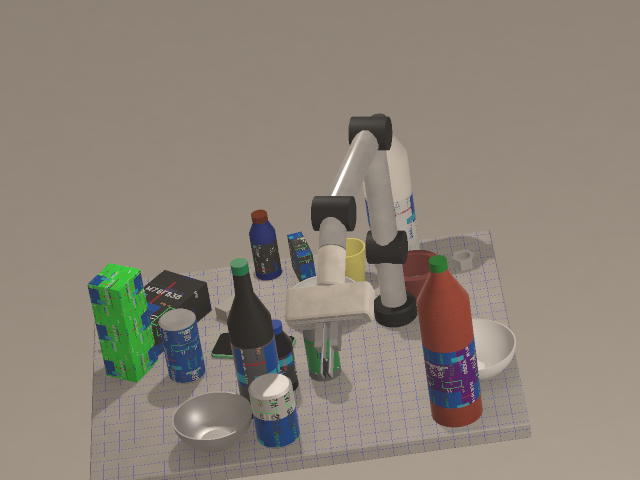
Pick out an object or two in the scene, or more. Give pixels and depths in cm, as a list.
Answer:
- box (301, 256): 487.1 cm
- bottle (250, 331): 448.5 cm

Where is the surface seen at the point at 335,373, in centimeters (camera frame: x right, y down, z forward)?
(2.7, 23.4, 465.6)

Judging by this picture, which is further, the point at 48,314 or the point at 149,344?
the point at 48,314

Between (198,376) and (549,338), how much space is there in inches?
65.02

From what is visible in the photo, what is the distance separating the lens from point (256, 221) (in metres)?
4.895

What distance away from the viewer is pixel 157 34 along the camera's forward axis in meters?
7.716

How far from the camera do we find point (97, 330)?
470.4 cm

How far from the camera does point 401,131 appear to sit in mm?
7064

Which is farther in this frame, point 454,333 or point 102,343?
point 102,343

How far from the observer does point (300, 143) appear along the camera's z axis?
7081 millimetres

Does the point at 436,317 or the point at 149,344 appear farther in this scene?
the point at 149,344

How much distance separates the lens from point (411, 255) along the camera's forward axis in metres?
4.876

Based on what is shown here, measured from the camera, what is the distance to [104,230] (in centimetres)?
683.8

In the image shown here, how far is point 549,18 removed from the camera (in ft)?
24.560

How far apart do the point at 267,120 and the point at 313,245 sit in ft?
2.190

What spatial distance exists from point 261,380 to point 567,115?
2.699 m

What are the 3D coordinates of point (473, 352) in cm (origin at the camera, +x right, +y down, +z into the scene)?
(25.7, 18.8, 444.2)

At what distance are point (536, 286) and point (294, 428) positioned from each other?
1.954 metres
